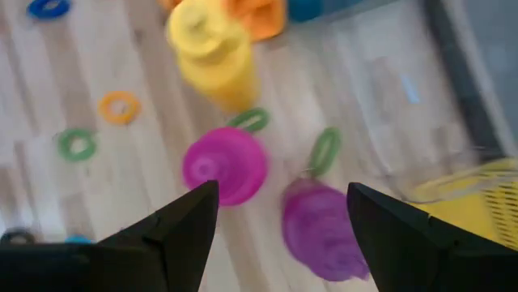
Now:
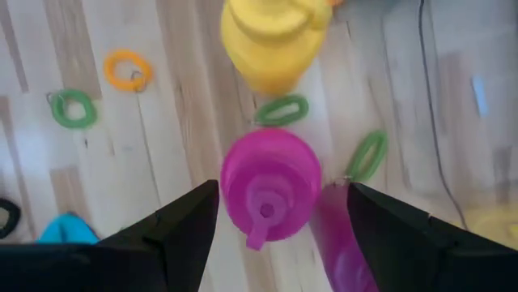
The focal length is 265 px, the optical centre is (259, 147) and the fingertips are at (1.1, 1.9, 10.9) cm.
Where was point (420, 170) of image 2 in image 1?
[372, 156]
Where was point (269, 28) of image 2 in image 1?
[199, 52]
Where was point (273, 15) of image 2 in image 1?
[201, 43]
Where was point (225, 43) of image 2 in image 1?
[182, 73]
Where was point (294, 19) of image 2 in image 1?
[214, 43]
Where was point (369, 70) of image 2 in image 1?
[315, 80]
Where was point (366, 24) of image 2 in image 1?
[308, 45]
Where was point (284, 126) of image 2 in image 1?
[250, 133]
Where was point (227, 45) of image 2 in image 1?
[183, 73]
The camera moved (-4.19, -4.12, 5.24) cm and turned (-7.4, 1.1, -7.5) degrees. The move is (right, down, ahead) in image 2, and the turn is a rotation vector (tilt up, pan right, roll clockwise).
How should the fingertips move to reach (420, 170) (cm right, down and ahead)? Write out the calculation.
In image 1: (372, 156)
Lens distortion: small
Without the rotation = (372, 156) rotated by (7.4, -1.1, 7.5) degrees = (366, 136)
Parallax in x = 366 − 420 = -54 px
Pixels from centre = 366 − 259 = 107 px
Depth = (focal length × move right − pixels from centre × move ahead) ÷ parallax = (265 × (-4.19) − 107 × 5.24) ÷ (-54) = (-1110.35 − 560.68) ÷ (-54) = -1671.03 ÷ (-54) = 30.9 cm
Right of the camera ≈ 19.0 cm
Down from the camera ≈ 2.8 cm
From the fingertips = (right, down, depth) − fingertips = (19.0, 2.8, 30.9) − (1.1, 1.9, 10.9) = (17.9, 0.9, 20.0) cm
Between the fingers? no
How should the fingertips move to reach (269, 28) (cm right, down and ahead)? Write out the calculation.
In image 1: (199, 52)
Lens distortion: small
Without the rotation = (199, 52) rotated by (7.4, -1.1, 7.5) degrees = (206, 3)
Parallax in x = 206 − 269 = -63 px
Pixels from centre = 206 − 259 = -53 px
Depth = (focal length × move right − pixels from centre × move ahead) ÷ parallax = (265 × (-4.19) − (-53) × 5.24) ÷ (-63) = (-1110.35 − (-277.72)) ÷ (-63) = -832.63 ÷ (-63) = 13.2 cm
Right of the camera = (x − centre x) × depth ÷ focal length = (269 − 259) × 13.2 ÷ 265 = 0.5 cm
Down from the camera = (y − centre y) × depth ÷ focal length = (28 − 147) × 13.2 ÷ 265 = -5.9 cm
From the fingertips = (right, down, depth) − fingertips = (0.5, -5.9, 13.2) − (1.1, 1.9, 10.9) = (-0.6, -7.8, 2.3) cm
Between the fingers? no
